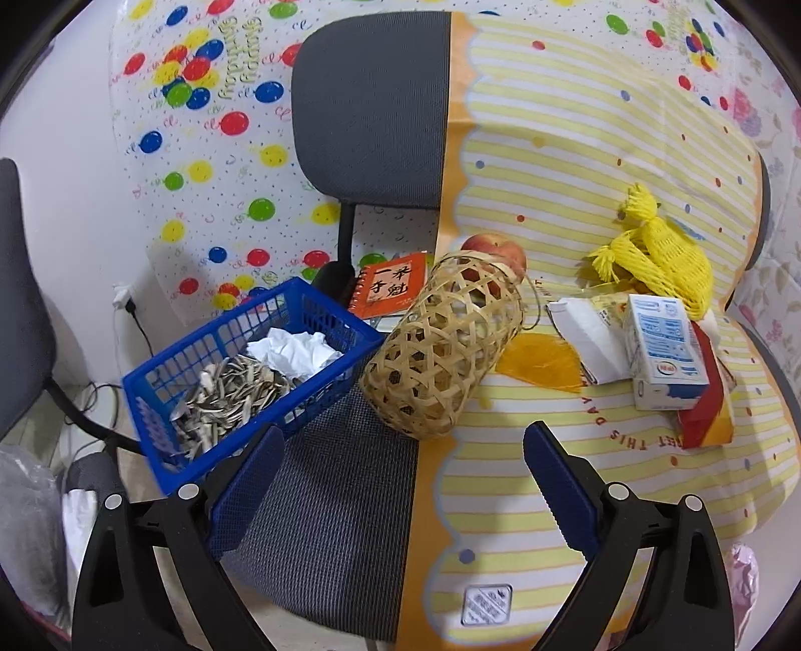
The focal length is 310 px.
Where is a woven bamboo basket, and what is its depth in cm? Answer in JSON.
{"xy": [439, 350], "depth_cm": 18.3}
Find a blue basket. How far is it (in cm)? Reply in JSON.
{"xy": [150, 401], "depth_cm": 16.9}
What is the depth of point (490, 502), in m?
0.175
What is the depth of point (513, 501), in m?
0.174
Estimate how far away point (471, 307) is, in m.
0.202
